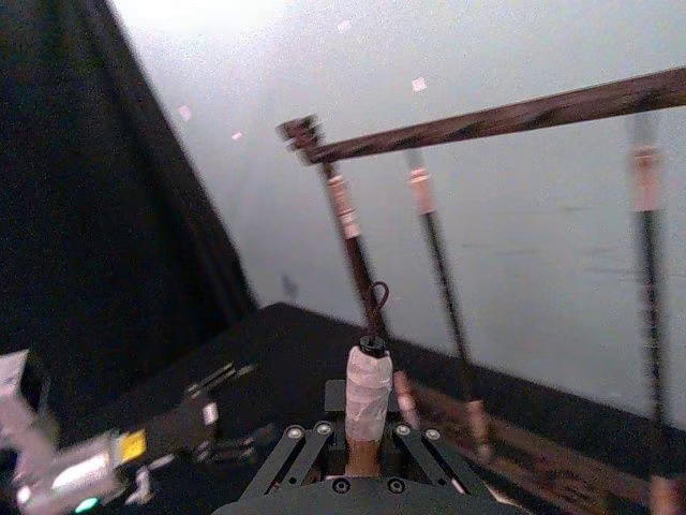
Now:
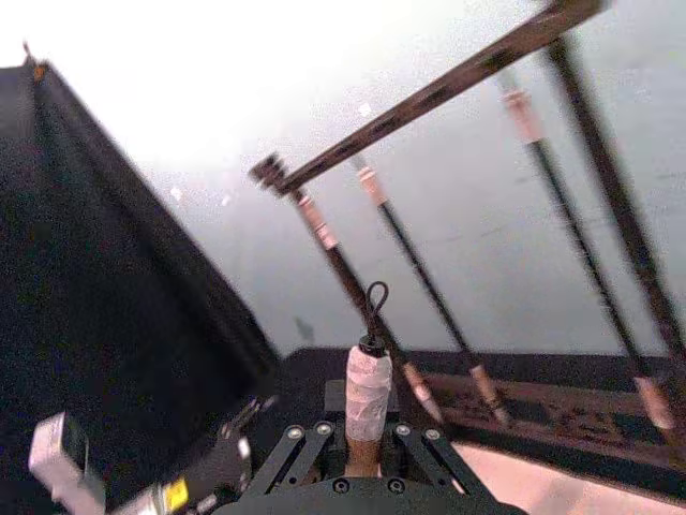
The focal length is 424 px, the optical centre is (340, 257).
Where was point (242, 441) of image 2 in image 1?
[211, 405]
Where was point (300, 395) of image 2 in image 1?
[272, 353]
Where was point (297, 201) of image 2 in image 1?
[326, 176]
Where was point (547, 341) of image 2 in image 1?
[537, 371]
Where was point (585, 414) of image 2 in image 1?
[575, 479]
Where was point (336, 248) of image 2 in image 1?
[356, 239]
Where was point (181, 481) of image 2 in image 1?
[140, 433]
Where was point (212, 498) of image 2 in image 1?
[170, 457]
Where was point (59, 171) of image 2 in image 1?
[61, 57]
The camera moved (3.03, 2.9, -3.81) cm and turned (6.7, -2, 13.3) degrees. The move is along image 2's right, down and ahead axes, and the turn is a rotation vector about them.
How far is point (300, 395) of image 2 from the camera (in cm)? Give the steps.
Same point in image 1: (272, 353)
Lens distortion: small
Corrected for the turn = (272, 353) rotated by (-6.7, 2, -13.3) degrees = (315, 418)
Parallax in y = 418 - 395 = 23 px
Pixels from centre = 418 - 257 = 161 px
Depth = (focal length · move down - pixels from centre · move ahead) / parallax = (424 · 2.9 - 161 · (-3.81)) / 23 = (1229.6 - (-613.41)) / 23 = 1843.01 / 23 = 80.1 cm
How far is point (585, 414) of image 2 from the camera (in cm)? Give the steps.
Same point in image 1: (575, 479)
Lens distortion: small
Corrected for the turn = (575, 479) rotated by (-6.7, 2, -13.3) degrees = (666, 483)
Parallax in x = 666 - 585 = 81 px
Pixels from centre = 666 - 340 = 326 px
Depth = (focal length · move right - pixels from centre · move ahead) / parallax = (424 · 3.03 - 326 · (-3.81)) / 81 = (1284.72 - (-1242.06)) / 81 = 2526.78 / 81 = 31.2 cm
